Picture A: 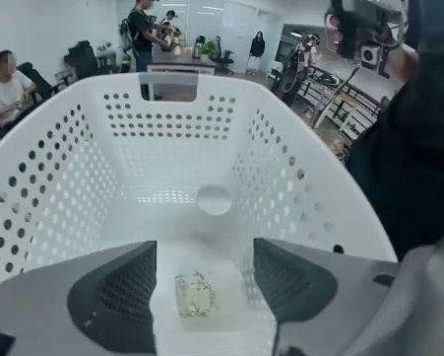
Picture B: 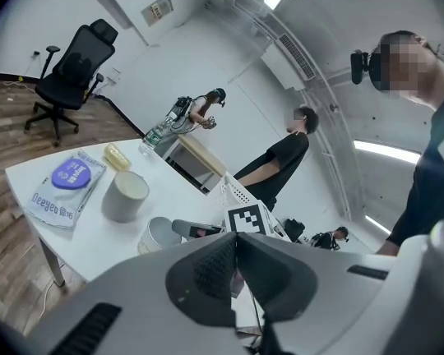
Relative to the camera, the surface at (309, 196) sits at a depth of 3.24 m.
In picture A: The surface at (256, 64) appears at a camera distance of 4.52 m.
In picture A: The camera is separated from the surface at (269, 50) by 4.19 m.
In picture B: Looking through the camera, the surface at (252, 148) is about 2.65 m away.
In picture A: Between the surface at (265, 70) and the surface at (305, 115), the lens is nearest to the surface at (305, 115).
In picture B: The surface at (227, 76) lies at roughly 2.05 m from the camera.
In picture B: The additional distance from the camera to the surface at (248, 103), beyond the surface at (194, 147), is 0.62 m.
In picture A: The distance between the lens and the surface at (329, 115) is 3.18 m.
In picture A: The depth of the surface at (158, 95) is 2.37 m.
